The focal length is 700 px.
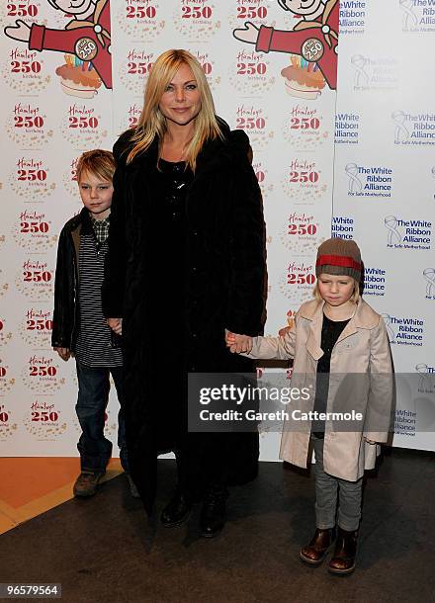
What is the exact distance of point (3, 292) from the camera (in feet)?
12.2

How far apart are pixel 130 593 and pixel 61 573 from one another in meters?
0.31

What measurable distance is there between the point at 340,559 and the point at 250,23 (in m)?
2.48

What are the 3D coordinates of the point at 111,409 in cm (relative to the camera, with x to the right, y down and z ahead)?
(-58, 59, 383)

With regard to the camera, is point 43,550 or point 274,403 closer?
point 43,550

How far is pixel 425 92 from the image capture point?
347 centimetres

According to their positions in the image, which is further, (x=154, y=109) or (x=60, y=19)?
(x=60, y=19)

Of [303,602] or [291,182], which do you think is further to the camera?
[291,182]

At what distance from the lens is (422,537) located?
10.1 ft

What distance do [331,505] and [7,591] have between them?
1.32 metres

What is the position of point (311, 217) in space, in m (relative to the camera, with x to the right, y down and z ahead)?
(0.48, -0.43, 3.59)

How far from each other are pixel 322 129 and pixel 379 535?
1.93 meters

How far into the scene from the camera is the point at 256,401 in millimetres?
3367

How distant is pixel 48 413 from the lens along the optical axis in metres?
3.85

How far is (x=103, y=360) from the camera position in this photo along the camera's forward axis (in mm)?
3316

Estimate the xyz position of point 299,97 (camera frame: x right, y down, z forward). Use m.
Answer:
(0.40, -1.01, 3.47)

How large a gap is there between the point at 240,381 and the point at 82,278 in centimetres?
88

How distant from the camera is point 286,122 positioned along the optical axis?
3492 millimetres

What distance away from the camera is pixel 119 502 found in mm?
3373

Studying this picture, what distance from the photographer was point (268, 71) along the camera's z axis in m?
3.45

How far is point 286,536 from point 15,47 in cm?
267
